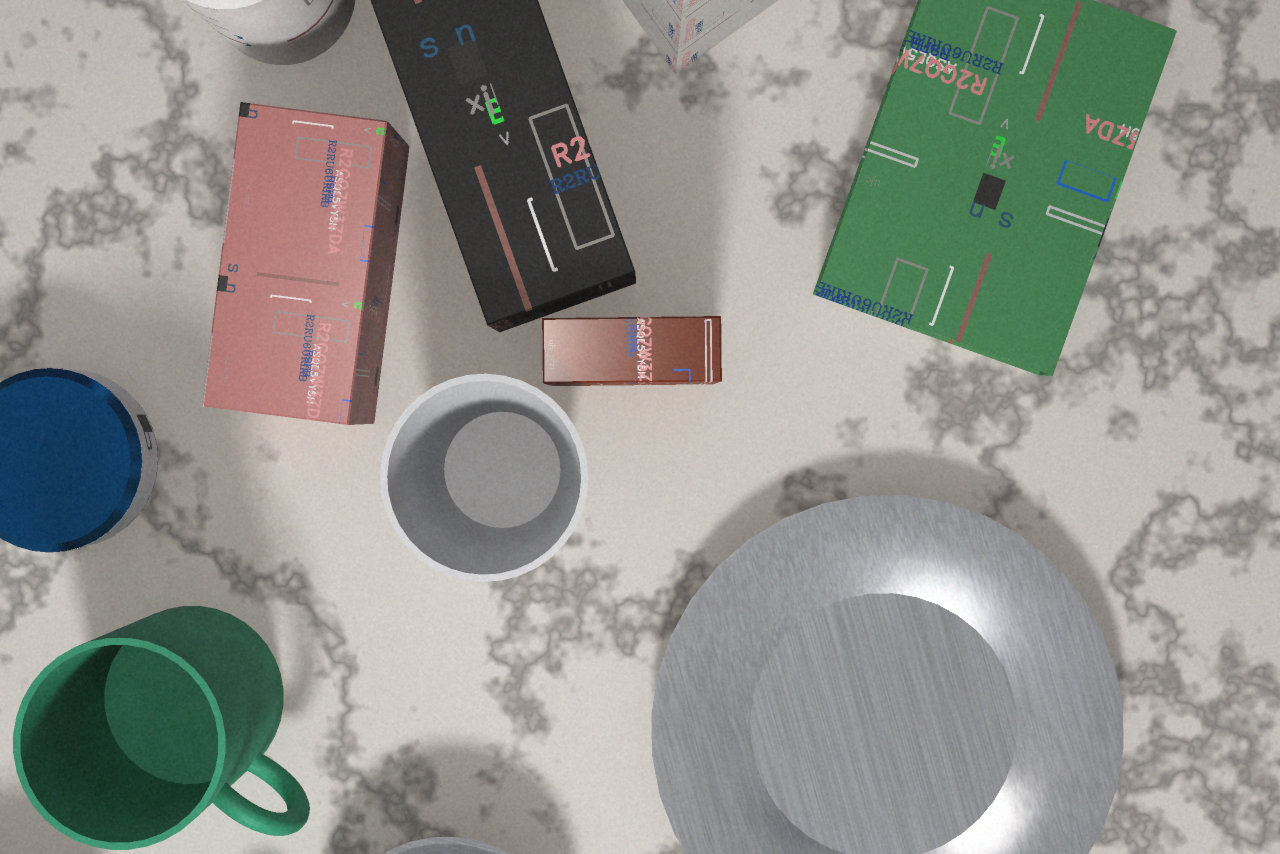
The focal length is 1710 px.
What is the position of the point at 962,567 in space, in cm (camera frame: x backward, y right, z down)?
(-80.8, 15.2, 6.6)

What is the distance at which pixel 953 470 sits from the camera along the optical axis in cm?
81.8

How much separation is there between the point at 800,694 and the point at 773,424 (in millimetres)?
129

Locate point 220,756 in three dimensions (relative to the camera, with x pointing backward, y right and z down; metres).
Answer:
(-0.705, -0.173, 0.136)

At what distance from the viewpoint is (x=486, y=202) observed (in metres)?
0.749

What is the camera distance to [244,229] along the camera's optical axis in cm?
74.4

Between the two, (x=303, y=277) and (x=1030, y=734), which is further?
(x=1030, y=734)

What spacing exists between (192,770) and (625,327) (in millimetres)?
304

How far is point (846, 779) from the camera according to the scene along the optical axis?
0.816 metres

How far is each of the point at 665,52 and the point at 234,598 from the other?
0.330 meters

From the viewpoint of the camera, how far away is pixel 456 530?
78.1cm

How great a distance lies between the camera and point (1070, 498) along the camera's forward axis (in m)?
0.819

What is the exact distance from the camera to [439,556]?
0.730 metres

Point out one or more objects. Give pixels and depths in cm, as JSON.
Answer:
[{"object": "box", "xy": [306, 265], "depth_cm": 74.4}, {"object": "mug", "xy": [155, 731], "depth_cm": 81.6}]

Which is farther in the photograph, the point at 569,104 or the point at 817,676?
the point at 817,676

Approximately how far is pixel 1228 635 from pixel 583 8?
0.430m

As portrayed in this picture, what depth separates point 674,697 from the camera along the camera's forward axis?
0.805 m
